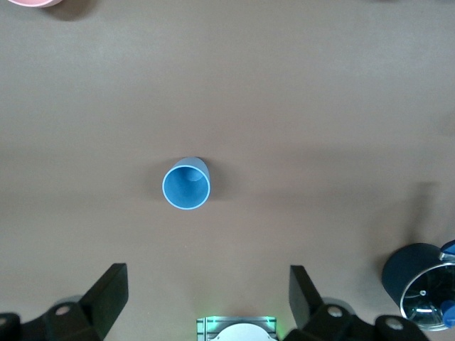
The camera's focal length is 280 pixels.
Prompt: If the hand keeps moving straight where it points, how far until the fingertips are level with the blue cup located at 187,181? Use cm.
Response: 38.3 cm

Prompt: Relative to where the hand is now, is the blue cup located at 187,181 left or right?
Response: left

